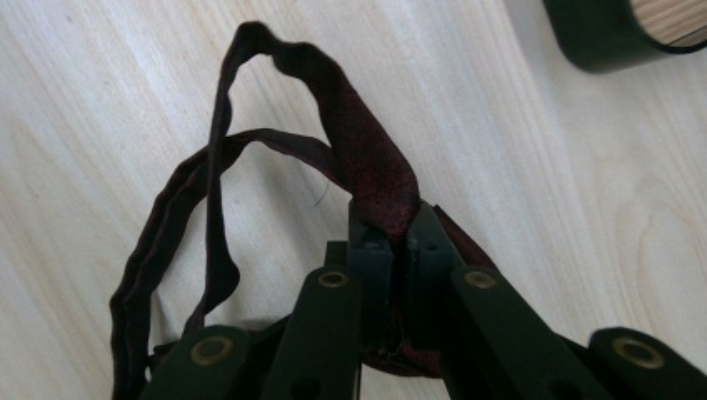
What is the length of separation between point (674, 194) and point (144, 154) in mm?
199

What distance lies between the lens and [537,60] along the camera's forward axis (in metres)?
0.131

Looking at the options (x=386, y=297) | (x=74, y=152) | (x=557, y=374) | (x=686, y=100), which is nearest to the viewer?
(x=557, y=374)

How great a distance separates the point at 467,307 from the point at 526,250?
87mm

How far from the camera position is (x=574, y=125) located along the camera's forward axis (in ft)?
0.444

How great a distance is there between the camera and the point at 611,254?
0.142 metres

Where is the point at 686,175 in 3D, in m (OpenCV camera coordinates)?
(0.132, -0.009, 0.143)

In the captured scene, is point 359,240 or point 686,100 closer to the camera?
point 359,240

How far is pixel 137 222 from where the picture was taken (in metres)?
0.122

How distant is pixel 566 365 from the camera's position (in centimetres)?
5.0

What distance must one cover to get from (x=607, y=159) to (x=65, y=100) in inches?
7.57

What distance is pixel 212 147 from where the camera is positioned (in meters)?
0.119

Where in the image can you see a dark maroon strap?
(367, 167)

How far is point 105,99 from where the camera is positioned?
0.117 m

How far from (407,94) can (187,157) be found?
0.257 ft

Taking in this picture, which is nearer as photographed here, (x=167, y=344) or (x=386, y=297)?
(x=386, y=297)

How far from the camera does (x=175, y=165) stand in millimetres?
121

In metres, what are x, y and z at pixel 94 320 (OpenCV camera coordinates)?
(-0.089, 0.042, 0.123)
